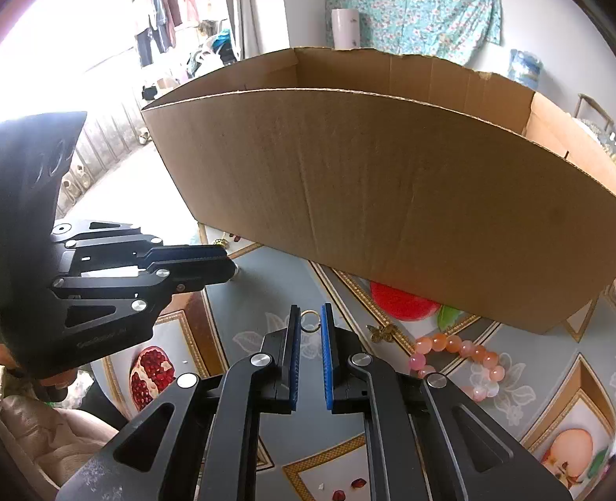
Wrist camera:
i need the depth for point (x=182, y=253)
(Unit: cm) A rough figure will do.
About 13 cm.
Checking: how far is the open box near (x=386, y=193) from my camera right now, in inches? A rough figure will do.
4 in from the camera.
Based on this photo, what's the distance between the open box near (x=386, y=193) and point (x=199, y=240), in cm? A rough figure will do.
Approximately 15 cm.
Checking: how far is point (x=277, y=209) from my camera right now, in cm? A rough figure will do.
Point (x=277, y=209) sits about 13 cm away.
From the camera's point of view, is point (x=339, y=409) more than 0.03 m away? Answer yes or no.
Yes
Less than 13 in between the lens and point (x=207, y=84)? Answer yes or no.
Yes
